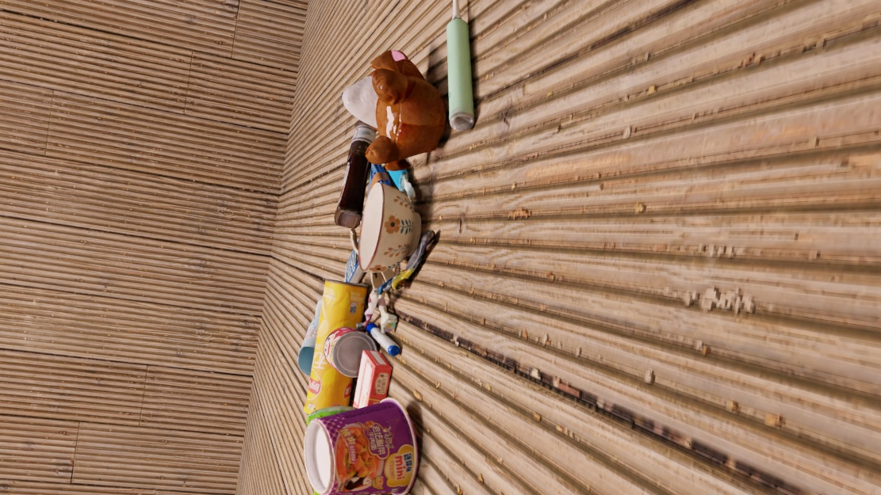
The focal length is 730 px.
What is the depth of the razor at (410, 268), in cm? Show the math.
Edges: (436, 231), (383, 293)
Actual span parallel to the image plane: about 10.0 cm
Span in the image = sqrt((436 - 383)^2 + (293 - 231)^2) = 82 px
Depth = focal length * actual span / span in the image = 730 * 10.0 / 82 = 89.0 cm
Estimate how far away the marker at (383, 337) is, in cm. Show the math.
Edges: (367, 324), (398, 354)
Actual span parallel to the image plane: about 5.9 cm
Span in the image = sqrt((398 - 367)^2 + (354 - 324)^2) = 43 px
Depth = focal length * actual span / span in the image = 730 * 5.9 / 43 = 100.2 cm
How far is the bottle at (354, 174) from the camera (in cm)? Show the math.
Edges: (368, 124), (345, 227)
Actual span parallel to the image plane: about 17.0 cm
Span in the image = sqrt((368 - 345)^2 + (227 - 124)^2) = 106 px
Depth = focal length * actual span / span in the image = 730 * 17.0 / 106 = 117.1 cm
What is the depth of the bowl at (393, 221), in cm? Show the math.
Edges: (382, 181), (373, 271)
Actual span parallel to the image plane: about 11.5 cm
Span in the image = sqrt((382 - 373)^2 + (271 - 181)^2) = 90 px
Depth = focal length * actual span / span in the image = 730 * 11.5 / 90 = 93.3 cm
